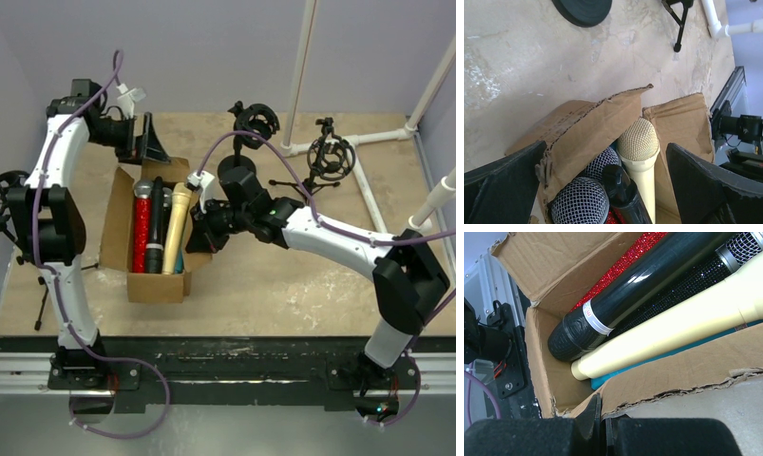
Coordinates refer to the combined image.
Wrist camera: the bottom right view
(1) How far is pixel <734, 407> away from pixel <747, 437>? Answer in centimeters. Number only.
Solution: 3.3
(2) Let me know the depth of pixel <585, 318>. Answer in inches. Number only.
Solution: 7.3
